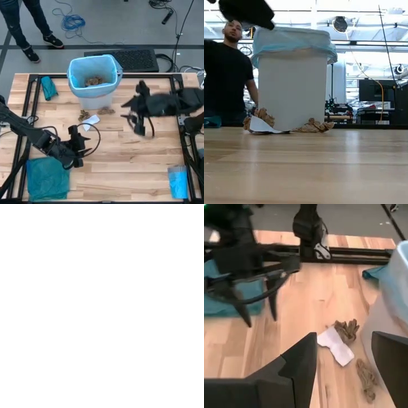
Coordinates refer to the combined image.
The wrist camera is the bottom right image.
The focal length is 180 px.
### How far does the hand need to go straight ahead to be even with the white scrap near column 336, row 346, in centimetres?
33.0

